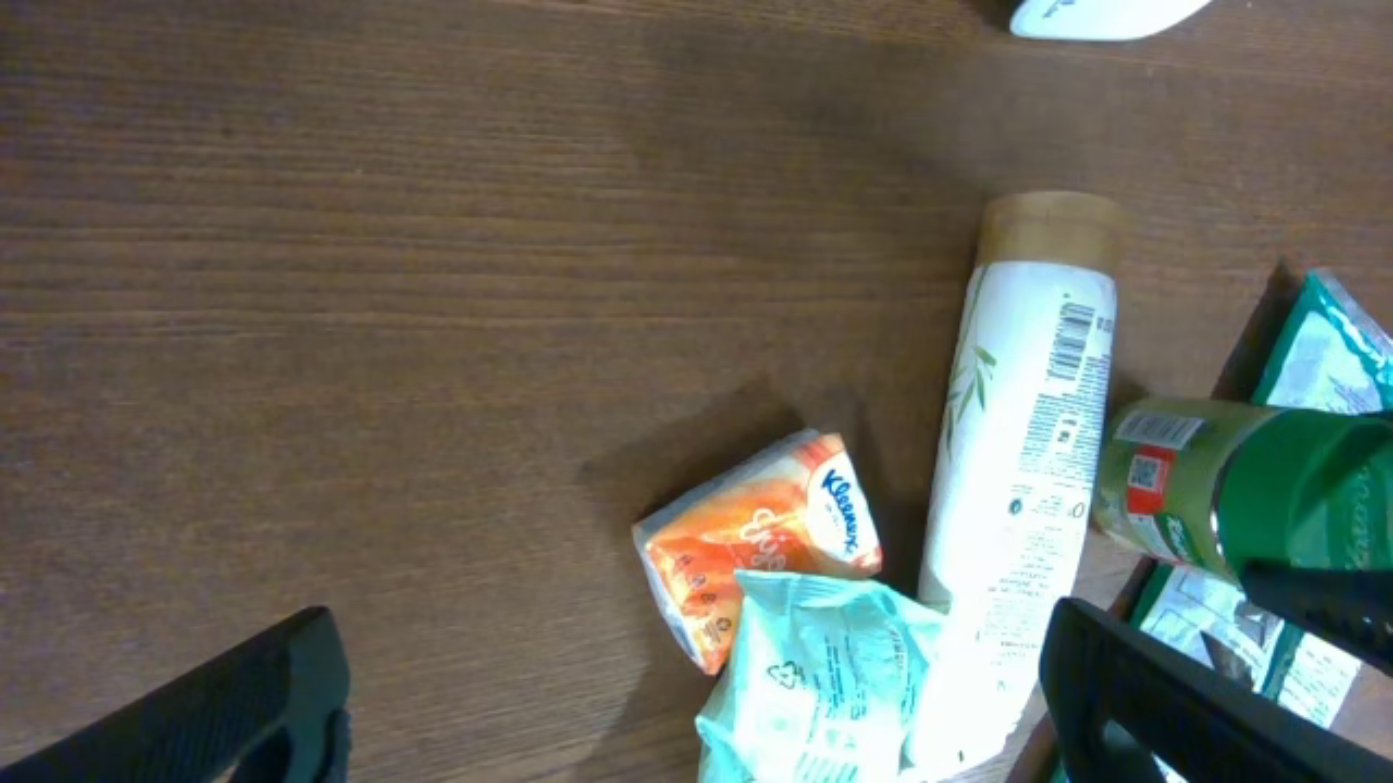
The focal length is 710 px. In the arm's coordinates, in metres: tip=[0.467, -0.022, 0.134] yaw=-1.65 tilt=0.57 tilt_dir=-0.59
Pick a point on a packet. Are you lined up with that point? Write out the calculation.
Packet: at (775, 518)
Going straight down, the gripper lands at: (564, 507)
Offset right in the image: about 0.063 m
Offset up in the image: about -0.002 m
Image right, in the arm's axes = (cos(yaw), sin(yaw)) = (cos(-1.65), sin(-1.65)) = (-0.079, -0.997)
Image up, in the arm's axes = (-sin(yaw), cos(yaw)) = (0.997, -0.079)
Move = offset right * image right + offset up * image up = 0.063 * (-0.079, -0.997) + (-0.002) * (0.997, -0.079) = (-0.007, -0.063) m
Target = tip + move = (0.467, -0.022) + (-0.007, -0.063) = (0.460, -0.085) m
Distance to move = sqrt((-0.007)^2 + (-0.063)^2) = 0.063 m
Lined up (within 0.02 m)? 0.063 >= 0.02, so no
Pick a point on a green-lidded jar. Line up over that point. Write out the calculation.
Green-lidded jar: at (1241, 481)
Going straight down, the gripper lands at: (564, 507)
Offset right in the image: about 0.214 m
Offset up in the image: about 0.011 m
Image right, in the arm's axes = (cos(yaw), sin(yaw)) = (cos(-1.65), sin(-1.65)) = (-0.079, -0.997)
Image up, in the arm's axes = (-sin(yaw), cos(yaw)) = (0.997, -0.079)
Move = offset right * image right + offset up * image up = 0.214 * (-0.079, -0.997) + 0.011 * (0.997, -0.079) = (-0.006, -0.214) m
Target = tip + move = (0.467, -0.022) + (-0.006, -0.214) = (0.461, -0.236) m
Distance to move = sqrt((-0.006)^2 + (-0.214)^2) = 0.214 m
Lined up to begin with (within 0.02 m)? 0.214 >= 0.02, so no
